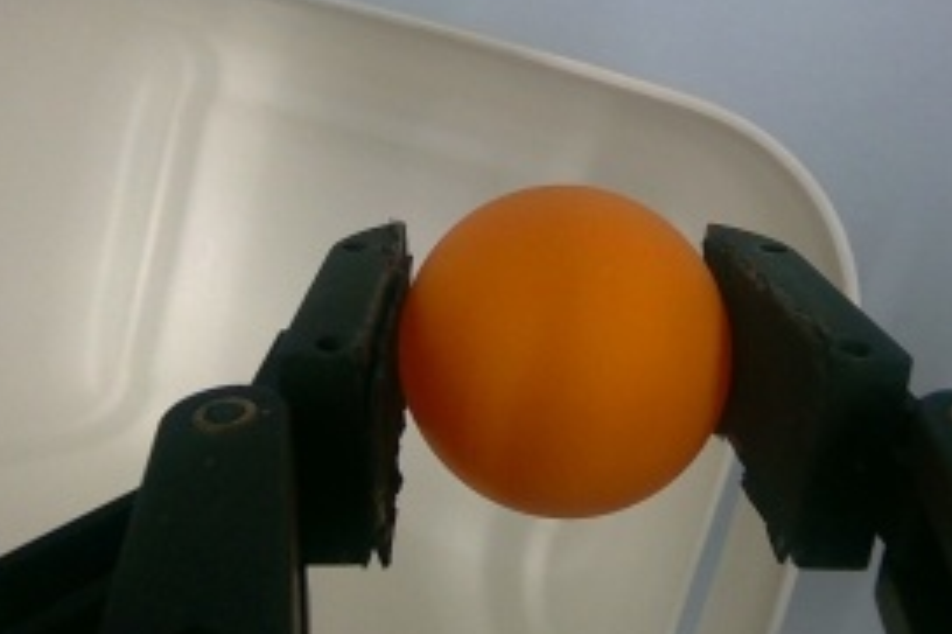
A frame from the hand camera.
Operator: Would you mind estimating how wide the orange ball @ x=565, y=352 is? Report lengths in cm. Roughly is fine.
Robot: 4 cm
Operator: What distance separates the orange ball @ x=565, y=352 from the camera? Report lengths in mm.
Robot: 80 mm
